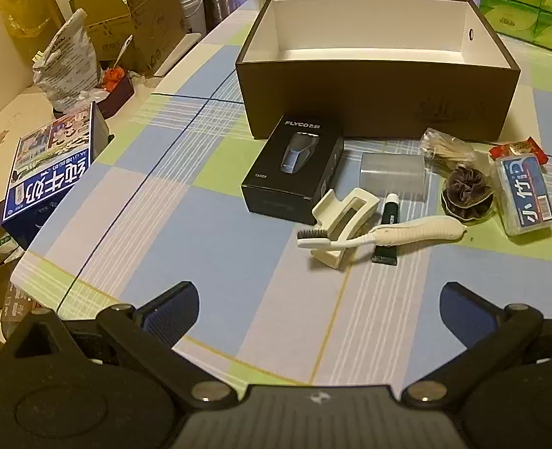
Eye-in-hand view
Prompt: Depth estimate for the white folding brush at pixel (402, 232), please. Report lengths in centimetres. No need to be exact. Number only.
Response: 34

Prompt: 70 cm: is the dark scrunchie at pixel (469, 194) farther than that from the camera?
Response: no

Prompt: Compute the depth of the black shaver box at pixel (296, 166) in camera coordinates. Report lengths in centimetres. No need to be exact. Number only.
Response: 39

Prompt: What is the distance between the camera and the empty brown box at pixel (377, 97), in centimetres? No need to be exact. Number only.
Response: 41

Prompt: Does the camera see the blue floss box at pixel (524, 196) from a shorter distance than the blue milk carton at pixel (50, 176)?
Response: yes

Prompt: closest to cam between point (478, 36) and the checked tablecloth at pixel (234, 256)?
Response: checked tablecloth at pixel (234, 256)

Prompt: Does point (18, 231) or point (535, 143) sit farther from the camera?
Response: point (18, 231)

